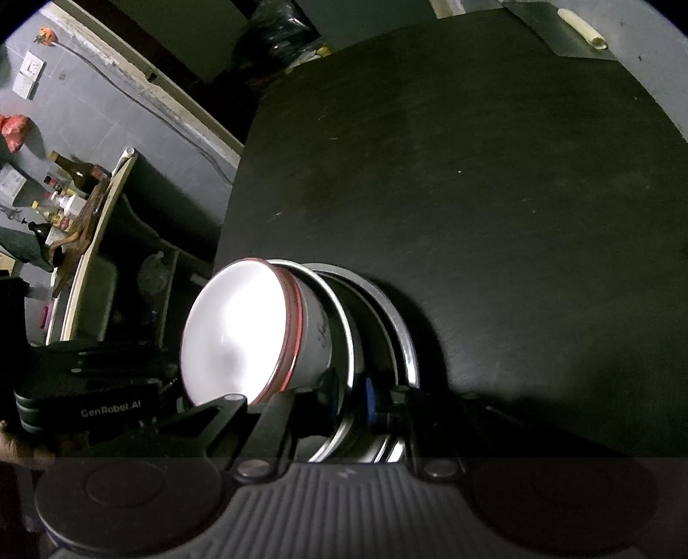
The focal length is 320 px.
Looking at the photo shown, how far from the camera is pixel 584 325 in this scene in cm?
14.9

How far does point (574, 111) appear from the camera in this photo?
18.8cm

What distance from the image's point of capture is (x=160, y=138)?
0.75 metres

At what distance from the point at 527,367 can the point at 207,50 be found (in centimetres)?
180.2

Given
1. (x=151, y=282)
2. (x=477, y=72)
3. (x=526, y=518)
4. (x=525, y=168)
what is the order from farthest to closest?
1. (x=151, y=282)
2. (x=477, y=72)
3. (x=525, y=168)
4. (x=526, y=518)

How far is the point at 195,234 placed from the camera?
1206 mm

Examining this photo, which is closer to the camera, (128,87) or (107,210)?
(128,87)

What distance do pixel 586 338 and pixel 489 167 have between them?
0.461 ft

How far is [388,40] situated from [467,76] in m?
0.17

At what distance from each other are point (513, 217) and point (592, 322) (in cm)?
8.7

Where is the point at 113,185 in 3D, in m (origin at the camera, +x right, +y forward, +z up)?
(-0.754, 0.772, 0.359)

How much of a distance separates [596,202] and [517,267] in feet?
0.27

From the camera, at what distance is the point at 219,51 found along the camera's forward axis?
116.7 cm

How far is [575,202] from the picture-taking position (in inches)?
6.74

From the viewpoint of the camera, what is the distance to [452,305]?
192 mm

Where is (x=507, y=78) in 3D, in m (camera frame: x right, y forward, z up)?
(0.154, 0.230, 0.215)

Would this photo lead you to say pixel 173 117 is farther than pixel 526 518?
Yes

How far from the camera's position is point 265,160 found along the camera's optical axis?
34.7cm

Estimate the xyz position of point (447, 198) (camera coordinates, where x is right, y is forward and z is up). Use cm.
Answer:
(7.2, 21.8, 7.2)

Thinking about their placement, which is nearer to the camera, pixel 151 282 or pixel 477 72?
pixel 477 72

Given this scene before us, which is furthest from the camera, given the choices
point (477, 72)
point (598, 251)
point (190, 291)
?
point (190, 291)

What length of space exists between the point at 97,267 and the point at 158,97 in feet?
1.79

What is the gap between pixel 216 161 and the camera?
0.88 m
